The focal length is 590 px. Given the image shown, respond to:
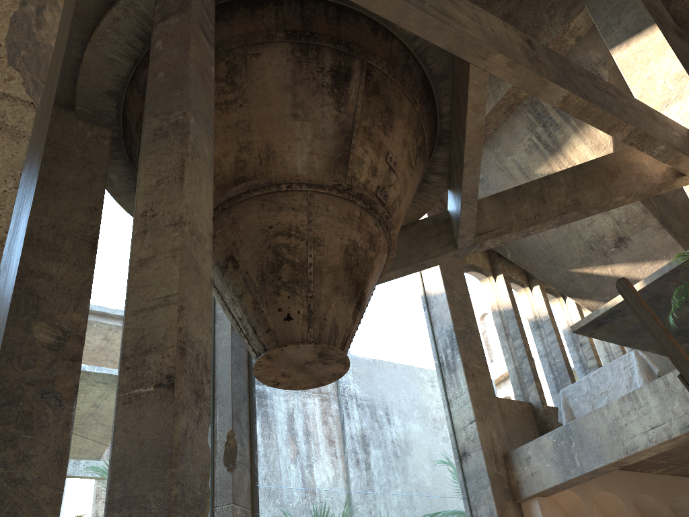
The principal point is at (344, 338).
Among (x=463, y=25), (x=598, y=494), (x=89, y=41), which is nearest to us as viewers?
(x=463, y=25)

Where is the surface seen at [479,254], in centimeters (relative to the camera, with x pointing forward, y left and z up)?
(1145, -261, 163)

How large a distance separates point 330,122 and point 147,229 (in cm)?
243

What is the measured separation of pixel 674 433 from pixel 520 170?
5457mm

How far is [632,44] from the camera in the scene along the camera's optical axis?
7.64 meters

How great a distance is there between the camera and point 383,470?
51.6m

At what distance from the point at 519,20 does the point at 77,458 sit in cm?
4283

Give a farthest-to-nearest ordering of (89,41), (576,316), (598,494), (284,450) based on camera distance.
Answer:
(284,450) > (576,316) > (598,494) > (89,41)

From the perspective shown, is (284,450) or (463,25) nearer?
(463,25)

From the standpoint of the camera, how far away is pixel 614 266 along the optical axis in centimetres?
994

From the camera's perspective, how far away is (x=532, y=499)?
27.5ft

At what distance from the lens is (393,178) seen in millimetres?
5428

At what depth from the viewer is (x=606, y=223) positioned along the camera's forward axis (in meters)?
9.75

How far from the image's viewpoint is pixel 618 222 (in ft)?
31.6

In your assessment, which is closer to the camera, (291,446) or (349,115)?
(349,115)

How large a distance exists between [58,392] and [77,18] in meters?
3.21

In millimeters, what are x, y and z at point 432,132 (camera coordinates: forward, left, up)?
(6196, -927, 2153)

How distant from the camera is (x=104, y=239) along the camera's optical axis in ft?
63.9

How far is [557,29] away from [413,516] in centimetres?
4577

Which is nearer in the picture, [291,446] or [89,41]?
[89,41]

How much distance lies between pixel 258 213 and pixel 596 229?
280 inches

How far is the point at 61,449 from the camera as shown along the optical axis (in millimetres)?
4207

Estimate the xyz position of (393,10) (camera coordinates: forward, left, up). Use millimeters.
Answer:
(4515, -378, 2503)
